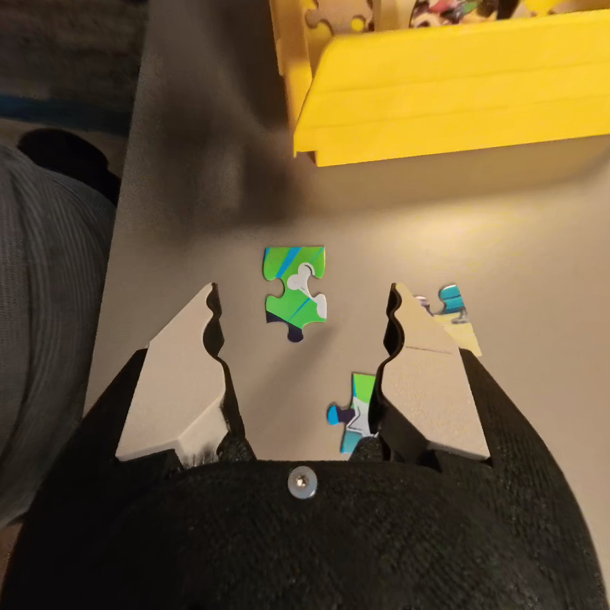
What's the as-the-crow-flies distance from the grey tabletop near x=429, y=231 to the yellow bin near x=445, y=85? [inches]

3.6

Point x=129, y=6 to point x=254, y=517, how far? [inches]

61.9

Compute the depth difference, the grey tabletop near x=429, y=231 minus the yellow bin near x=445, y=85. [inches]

2.8

